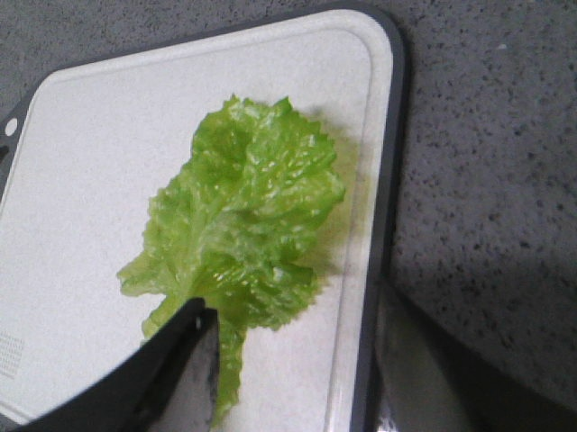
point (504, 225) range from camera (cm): 16.5
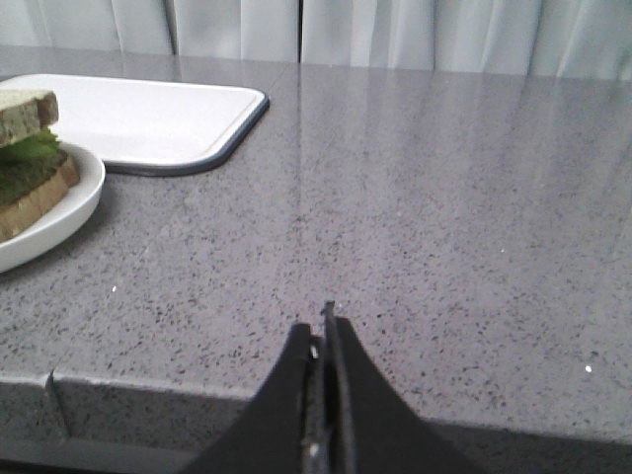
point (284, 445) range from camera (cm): 6.7
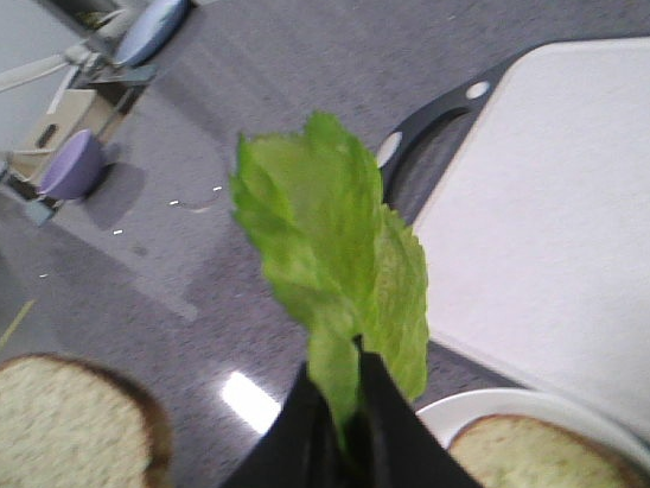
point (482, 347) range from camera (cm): 32.8
